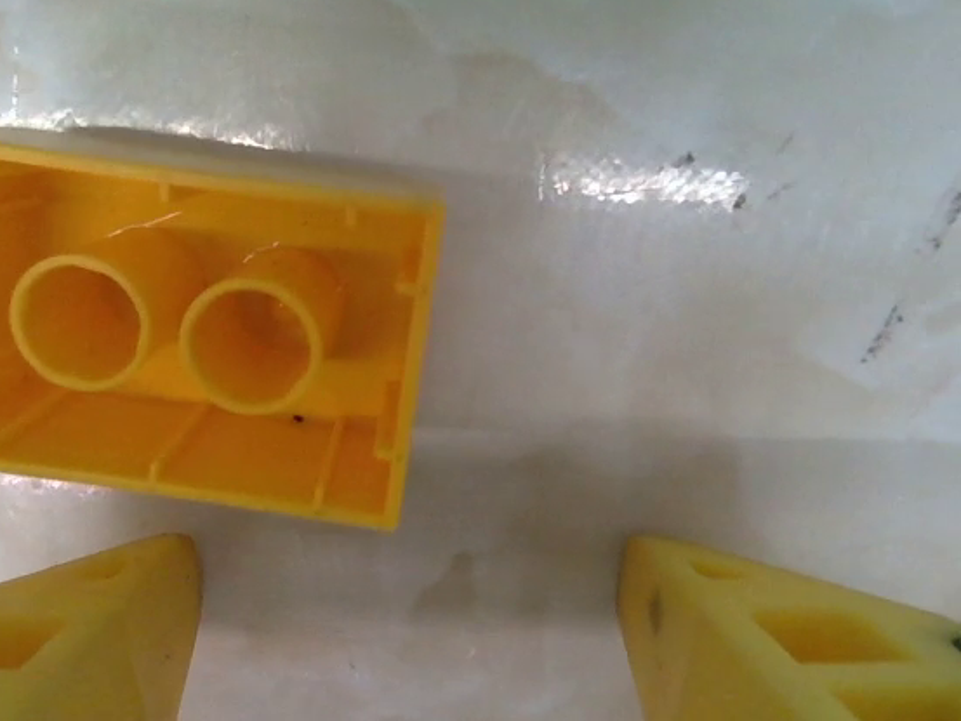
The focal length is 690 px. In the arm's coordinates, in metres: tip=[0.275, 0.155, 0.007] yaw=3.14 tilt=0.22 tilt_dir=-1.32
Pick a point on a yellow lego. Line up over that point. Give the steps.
Yellow lego: at (152, 317)
Going straight down, the gripper lands at: (409, 568)
Gap right in the image ≈ -0.023 m
Gap up in the image ≈ 0.041 m
Image right, in the arm's axes = (cos(yaw), sin(yaw)) = (cos(3.14), sin(3.14)) = (-1.000, 0.002)
Image up, in the arm's axes = (-sin(yaw), cos(yaw)) = (-0.002, -1.000)
Move = gap right × image right + gap up × image up = -0.023 × (-1.000, 0.002) + 0.041 × (-0.002, -1.000) = (0.023, -0.041) m
Target = tip + move = (0.275, 0.155) + (0.023, -0.041) = (0.298, 0.114) m
Distance to move = √(0.023² + (-0.041)²) = 0.047 m
Lined up to begin with (within 0.02 m)? 0.047 ≥ 0.02, so no
